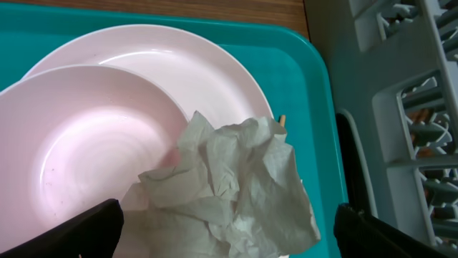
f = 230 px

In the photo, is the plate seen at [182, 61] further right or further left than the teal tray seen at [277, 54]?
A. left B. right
A
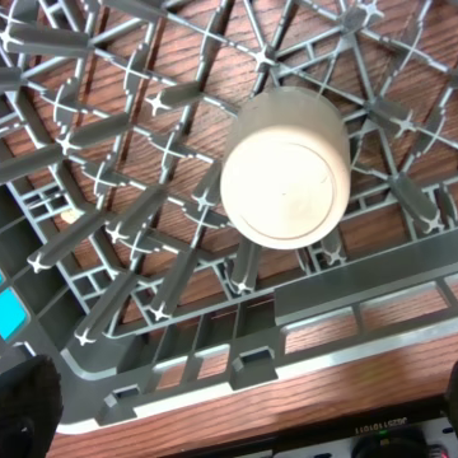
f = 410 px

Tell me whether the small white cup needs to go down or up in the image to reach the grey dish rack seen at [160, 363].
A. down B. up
A
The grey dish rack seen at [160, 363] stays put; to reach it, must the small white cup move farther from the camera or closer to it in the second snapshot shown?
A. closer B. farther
B
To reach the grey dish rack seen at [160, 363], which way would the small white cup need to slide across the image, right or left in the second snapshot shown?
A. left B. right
A
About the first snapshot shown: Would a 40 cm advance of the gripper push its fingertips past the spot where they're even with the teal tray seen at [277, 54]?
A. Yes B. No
A
